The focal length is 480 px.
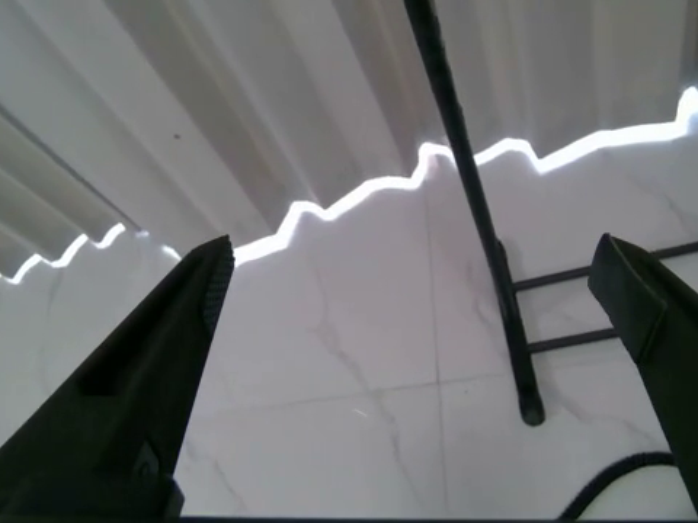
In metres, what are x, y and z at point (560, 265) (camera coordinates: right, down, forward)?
(0.429, 0.008, 0.935)

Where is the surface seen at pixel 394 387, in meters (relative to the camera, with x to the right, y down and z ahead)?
(0.090, 0.245, 0.912)

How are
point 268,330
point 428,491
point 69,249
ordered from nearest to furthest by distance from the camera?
point 428,491 → point 268,330 → point 69,249

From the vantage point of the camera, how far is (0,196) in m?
1.375

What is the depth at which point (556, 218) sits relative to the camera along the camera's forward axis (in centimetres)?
99.9

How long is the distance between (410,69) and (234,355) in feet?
2.448

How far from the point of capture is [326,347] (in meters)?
1.020

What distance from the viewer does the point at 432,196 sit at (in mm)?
1150

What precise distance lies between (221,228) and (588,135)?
939 millimetres

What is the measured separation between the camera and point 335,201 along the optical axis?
49.23 inches

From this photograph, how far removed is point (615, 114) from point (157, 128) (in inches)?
39.96

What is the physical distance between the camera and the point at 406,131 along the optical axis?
1141mm

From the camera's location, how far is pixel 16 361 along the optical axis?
1.397 metres

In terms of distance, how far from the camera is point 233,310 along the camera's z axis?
1168mm

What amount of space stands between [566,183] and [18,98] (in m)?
1.207

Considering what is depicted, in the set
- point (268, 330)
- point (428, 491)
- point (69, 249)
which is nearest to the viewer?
point (428, 491)

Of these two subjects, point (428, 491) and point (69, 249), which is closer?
point (428, 491)

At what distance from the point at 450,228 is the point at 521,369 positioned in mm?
386

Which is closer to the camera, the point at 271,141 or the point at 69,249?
the point at 271,141

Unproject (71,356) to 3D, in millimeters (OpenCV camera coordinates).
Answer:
(-746, 259, 1312)

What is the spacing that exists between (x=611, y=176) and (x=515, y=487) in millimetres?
681

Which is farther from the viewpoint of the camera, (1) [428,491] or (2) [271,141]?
(2) [271,141]

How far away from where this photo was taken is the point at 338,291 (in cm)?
109.8
